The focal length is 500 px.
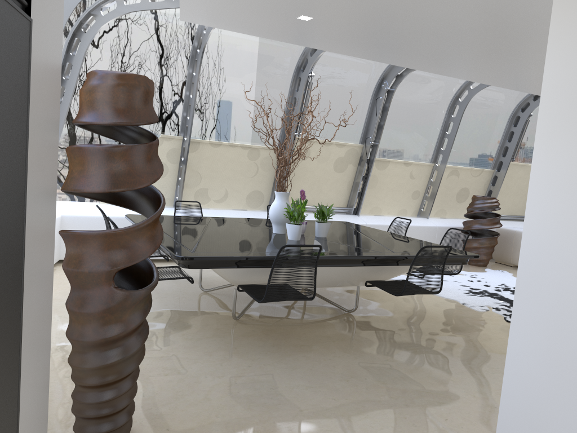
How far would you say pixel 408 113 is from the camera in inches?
332

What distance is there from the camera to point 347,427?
113 inches

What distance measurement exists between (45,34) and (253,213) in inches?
238

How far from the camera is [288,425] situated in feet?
9.30

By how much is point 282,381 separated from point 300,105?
471 cm

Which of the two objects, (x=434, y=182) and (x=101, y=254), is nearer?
(x=101, y=254)

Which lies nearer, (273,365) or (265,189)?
(273,365)

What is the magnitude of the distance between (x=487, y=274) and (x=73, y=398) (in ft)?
22.9

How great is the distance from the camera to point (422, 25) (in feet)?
15.6

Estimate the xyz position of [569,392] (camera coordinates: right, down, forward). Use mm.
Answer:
(1165, 729, 2069)

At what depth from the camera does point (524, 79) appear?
680 cm

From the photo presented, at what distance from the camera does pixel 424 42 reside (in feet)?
17.5

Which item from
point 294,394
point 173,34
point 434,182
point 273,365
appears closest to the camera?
point 294,394

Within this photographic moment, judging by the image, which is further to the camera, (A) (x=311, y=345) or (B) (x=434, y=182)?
(B) (x=434, y=182)

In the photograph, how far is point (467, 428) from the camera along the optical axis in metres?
2.99

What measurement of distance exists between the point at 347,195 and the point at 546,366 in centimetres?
644

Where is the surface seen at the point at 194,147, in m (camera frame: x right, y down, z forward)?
(-1.34, -0.97, 7.12)

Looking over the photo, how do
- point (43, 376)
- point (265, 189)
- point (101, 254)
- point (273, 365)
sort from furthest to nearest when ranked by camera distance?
point (265, 189)
point (273, 365)
point (101, 254)
point (43, 376)

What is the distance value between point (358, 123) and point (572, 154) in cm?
612

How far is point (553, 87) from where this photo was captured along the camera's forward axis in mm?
2272

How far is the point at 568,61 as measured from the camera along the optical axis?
2189 millimetres

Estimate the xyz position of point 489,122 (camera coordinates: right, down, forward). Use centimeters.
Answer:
(373, -174, 927)

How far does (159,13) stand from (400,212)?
17.6 ft
